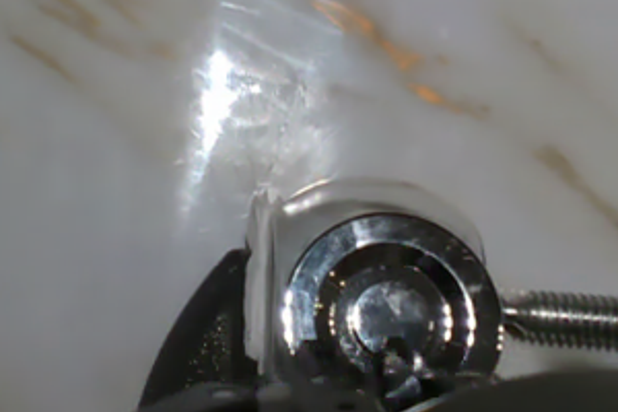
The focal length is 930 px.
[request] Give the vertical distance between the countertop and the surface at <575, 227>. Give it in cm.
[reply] ~0.0 cm
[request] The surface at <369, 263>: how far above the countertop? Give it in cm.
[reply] ~8.8 cm
